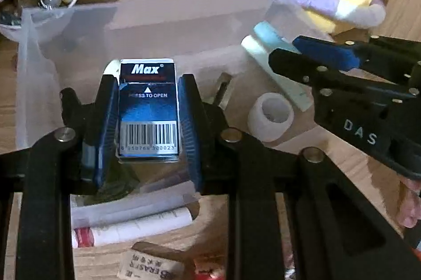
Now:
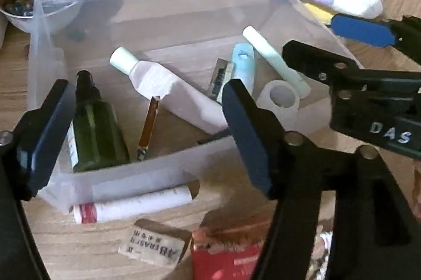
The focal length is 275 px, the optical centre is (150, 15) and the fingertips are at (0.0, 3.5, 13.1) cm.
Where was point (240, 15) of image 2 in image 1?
[237, 24]
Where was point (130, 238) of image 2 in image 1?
[129, 263]
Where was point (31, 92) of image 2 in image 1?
[20, 107]
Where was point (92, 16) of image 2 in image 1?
[84, 25]
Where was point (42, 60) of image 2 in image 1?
[31, 72]
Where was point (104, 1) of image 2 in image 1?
[96, 10]
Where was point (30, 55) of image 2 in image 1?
[19, 67]
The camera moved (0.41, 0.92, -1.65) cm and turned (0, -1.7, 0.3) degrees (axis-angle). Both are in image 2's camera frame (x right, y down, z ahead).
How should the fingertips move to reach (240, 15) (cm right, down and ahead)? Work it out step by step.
In image 1: (237, 24)
Lens distortion: small
Corrected for the turn = (237, 24) rotated by (0, 1.7, -0.3) degrees = (246, 24)
Parallax in y = 24 - 15 = 9 px, too small to triangulate
Depth by eye ≈ 30.5 cm
Right of the camera ≈ 10.4 cm
Down from the camera ≈ 0.1 cm
Offset = (right, down, depth) - fingertips = (10.4, 0.1, 30.5) - (0.0, 3.5, 13.1) = (10.4, -3.4, 17.4) cm
Between the fingers? no
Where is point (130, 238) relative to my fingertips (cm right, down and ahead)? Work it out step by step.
In image 1: (129, 263)
Lens distortion: too large to triangulate
Depth by eye ≈ 13.7 cm
Right of the camera ≈ -1.3 cm
Down from the camera ≈ 14.9 cm
Offset = (right, down, depth) - fingertips = (-1.3, 14.9, 13.7) - (0.0, 3.5, 13.1) = (-1.3, 11.4, 0.6) cm
Between the fingers? no
